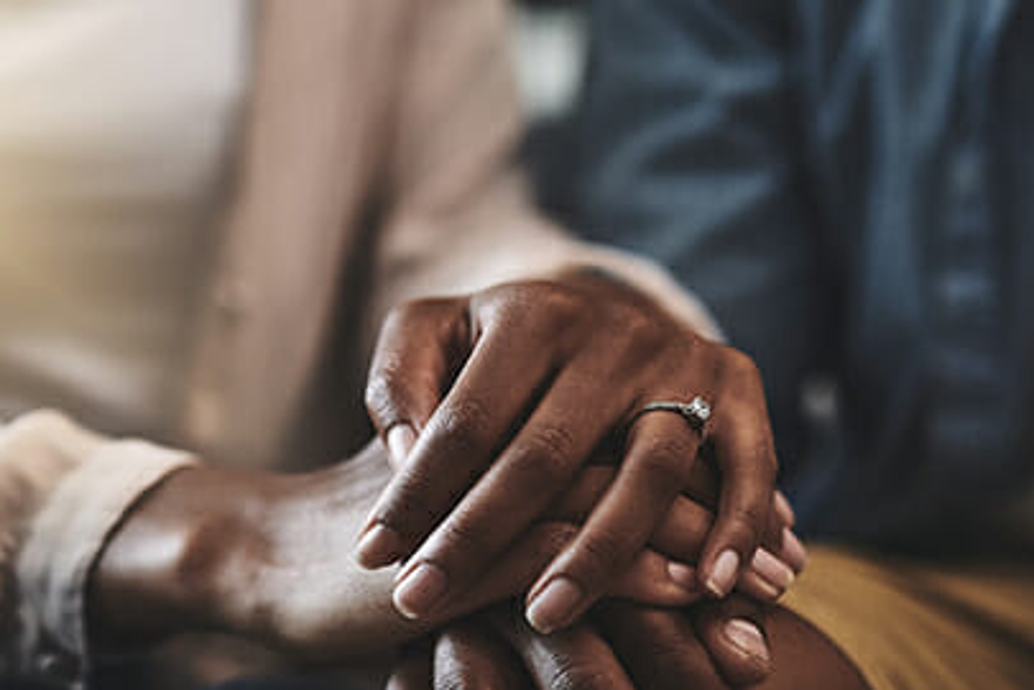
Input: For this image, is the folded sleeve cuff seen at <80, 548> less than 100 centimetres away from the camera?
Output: Yes.
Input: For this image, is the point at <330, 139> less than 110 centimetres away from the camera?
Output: Yes.
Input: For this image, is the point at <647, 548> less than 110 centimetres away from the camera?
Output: Yes.
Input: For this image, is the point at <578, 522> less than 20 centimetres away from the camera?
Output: No.
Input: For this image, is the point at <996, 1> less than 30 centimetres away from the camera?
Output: No.
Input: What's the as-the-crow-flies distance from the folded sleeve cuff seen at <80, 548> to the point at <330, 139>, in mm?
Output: 226 millimetres.
